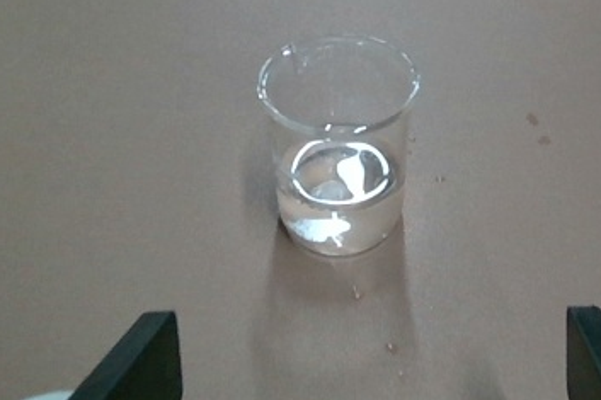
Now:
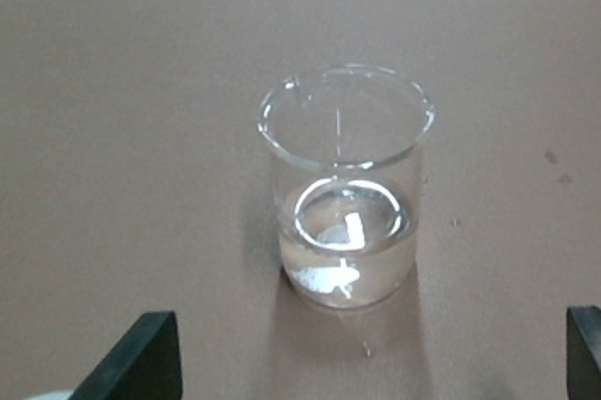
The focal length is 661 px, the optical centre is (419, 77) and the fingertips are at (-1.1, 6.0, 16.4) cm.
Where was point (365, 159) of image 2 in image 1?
[356, 123]
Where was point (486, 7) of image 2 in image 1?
out of view
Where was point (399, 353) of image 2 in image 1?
[384, 296]
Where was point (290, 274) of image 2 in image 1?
[287, 225]
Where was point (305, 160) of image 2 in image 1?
[301, 124]
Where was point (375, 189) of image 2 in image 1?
[365, 149]
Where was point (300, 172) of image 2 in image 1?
[296, 134]
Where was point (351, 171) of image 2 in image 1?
[343, 134]
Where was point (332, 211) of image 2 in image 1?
[326, 168]
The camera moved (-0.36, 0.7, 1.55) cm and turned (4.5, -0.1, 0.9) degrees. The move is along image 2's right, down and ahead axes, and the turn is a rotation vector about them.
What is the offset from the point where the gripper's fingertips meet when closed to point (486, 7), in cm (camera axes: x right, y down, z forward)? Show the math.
Match in image 1: out of view, so can't triangulate
Depth: about 37.6 cm
Right of the camera = (x - centre x) * depth / focal length = (486 - 419) * 37.6 / 661 = 3.8 cm
Down from the camera = (y - centre y) * depth / focal length = (7 - 77) * 37.6 / 661 = -4.0 cm
Offset = (right, down, depth) - fingertips = (3.8, -4.0, 37.6) - (-1.1, 6.0, 16.4) = (4.9, -10.0, 21.2) cm
Between the fingers? no
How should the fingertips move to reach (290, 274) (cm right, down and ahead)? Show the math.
Match in image 1: (287, 225)
Lens distortion: small
Without the rotation = (287, 225) rotated by (-4.5, 0.1, -0.9) degrees = (288, 283)
Shift in y = 283 - 274 = 9 px, too small to triangulate
Depth: about 21.1 cm
Right of the camera = (x - centre x) * depth / focal length = (290 - 419) * 21.1 / 661 = -4.1 cm
Down from the camera = (y - centre y) * depth / focal length = (274 - 77) * 21.1 / 661 = 6.3 cm
Offset = (right, down, depth) - fingertips = (-4.1, 6.3, 21.1) - (-1.1, 6.0, 16.4) = (-3.0, 0.3, 4.7) cm
Between the fingers? no
